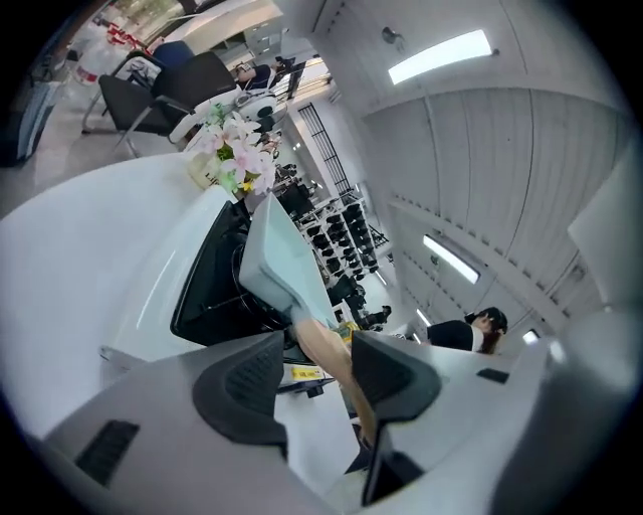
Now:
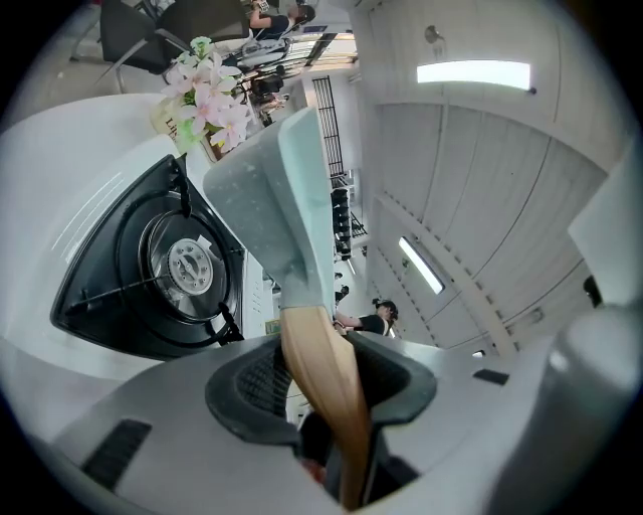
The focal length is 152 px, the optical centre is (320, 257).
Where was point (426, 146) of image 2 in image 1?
[422, 141]
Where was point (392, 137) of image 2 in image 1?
[387, 142]
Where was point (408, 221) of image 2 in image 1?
[426, 218]
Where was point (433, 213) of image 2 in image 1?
[448, 203]
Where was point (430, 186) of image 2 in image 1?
[437, 178]
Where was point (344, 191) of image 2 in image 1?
[356, 206]
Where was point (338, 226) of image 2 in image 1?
[359, 240]
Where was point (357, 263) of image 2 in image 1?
[386, 272]
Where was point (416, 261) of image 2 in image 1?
[445, 255]
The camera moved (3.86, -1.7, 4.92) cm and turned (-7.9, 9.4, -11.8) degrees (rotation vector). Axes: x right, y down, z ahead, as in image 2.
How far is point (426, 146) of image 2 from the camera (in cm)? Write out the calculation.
Match in image 1: (422, 141)
Lens distortion: too large to triangulate
Estimated depth ≈ 160.5 cm
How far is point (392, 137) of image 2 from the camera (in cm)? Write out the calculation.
Match in image 1: (387, 142)
Lens distortion: too large to triangulate
Estimated depth ≈ 216.3 cm
